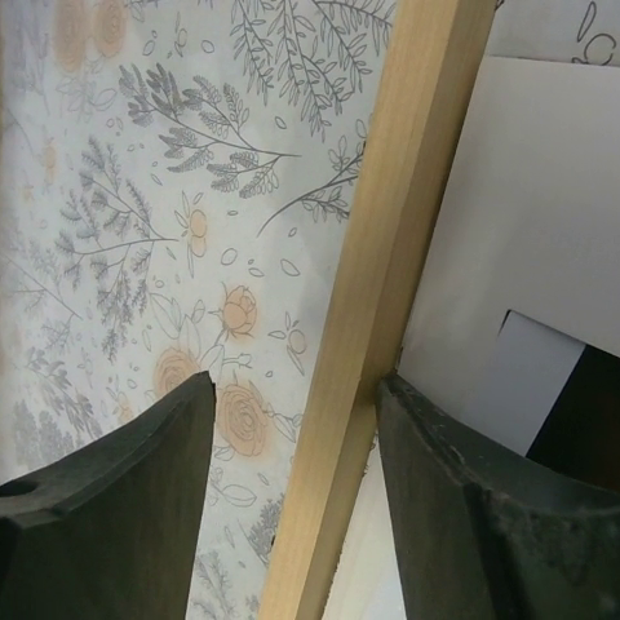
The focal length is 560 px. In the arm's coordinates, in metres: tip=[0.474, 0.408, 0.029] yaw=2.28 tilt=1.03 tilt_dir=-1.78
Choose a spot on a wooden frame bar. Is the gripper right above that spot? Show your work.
Wooden frame bar: pixel (442, 26)
Where the gripper would land: (310, 380)
Offset right in the image ≈ 0.040 m
Offset up in the image ≈ 0.082 m
Image right, in the arm's axes = (cos(yaw), sin(yaw)) = (cos(2.28), sin(2.28)) = (-0.651, 0.759)
Image up, in the arm's axes = (-sin(yaw), cos(yaw)) = (-0.759, -0.651)
Move = offset right × image right + offset up × image up = 0.040 × (-0.651, 0.759) + 0.082 × (-0.759, -0.651) = (-0.088, -0.023) m
New position = tip + move = (0.474, 0.408) + (-0.088, -0.023) = (0.386, 0.385) m
Distance to move = √((-0.088)² + (-0.023)²) = 0.091 m
Lined up (within 0.02 m)? 0.091 ≥ 0.02, so no
